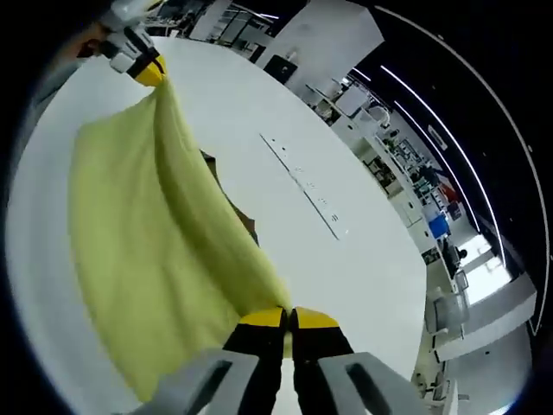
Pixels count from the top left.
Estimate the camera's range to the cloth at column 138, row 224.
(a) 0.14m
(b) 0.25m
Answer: a
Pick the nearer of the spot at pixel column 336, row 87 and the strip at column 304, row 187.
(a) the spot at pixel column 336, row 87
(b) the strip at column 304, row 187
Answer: b
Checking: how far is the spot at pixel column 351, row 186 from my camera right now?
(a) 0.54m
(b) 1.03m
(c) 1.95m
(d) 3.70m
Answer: a
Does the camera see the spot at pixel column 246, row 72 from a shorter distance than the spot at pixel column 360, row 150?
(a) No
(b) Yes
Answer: b
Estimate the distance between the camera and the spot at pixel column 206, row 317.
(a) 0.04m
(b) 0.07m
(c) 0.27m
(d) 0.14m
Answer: d
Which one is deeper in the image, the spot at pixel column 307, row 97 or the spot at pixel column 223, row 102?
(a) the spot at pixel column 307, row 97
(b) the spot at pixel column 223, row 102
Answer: a
